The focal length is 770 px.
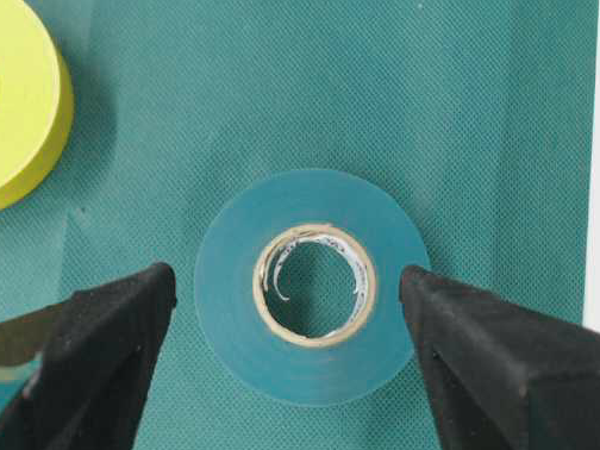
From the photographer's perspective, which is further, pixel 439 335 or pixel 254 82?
pixel 254 82

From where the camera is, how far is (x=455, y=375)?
0.124m

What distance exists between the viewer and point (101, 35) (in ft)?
0.842

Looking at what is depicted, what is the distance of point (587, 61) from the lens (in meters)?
0.267

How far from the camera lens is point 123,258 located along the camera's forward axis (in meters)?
0.244

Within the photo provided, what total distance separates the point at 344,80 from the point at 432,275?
133mm

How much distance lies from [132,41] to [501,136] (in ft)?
0.414

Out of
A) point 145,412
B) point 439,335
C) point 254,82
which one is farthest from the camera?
point 254,82

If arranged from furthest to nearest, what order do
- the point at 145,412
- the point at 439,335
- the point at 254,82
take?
the point at 254,82 → the point at 145,412 → the point at 439,335

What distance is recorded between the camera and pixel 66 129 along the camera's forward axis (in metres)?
0.244

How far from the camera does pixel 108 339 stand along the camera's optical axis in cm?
11.3

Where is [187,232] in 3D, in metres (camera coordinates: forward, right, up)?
(0.247, -0.036, -0.002)

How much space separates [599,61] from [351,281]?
0.098 m

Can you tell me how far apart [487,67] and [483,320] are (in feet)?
0.557

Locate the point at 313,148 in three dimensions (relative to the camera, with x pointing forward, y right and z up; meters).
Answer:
(0.255, 0.004, 0.025)

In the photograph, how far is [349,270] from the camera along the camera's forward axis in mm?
249

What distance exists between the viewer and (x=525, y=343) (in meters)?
0.102

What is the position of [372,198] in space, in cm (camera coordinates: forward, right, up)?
(23.5, 2.2, 0.8)

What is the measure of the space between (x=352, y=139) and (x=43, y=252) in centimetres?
10.5

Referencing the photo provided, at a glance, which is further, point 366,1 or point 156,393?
point 366,1

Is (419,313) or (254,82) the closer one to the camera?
(419,313)

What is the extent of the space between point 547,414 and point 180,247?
0.174 m

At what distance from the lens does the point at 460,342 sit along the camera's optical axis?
0.382ft
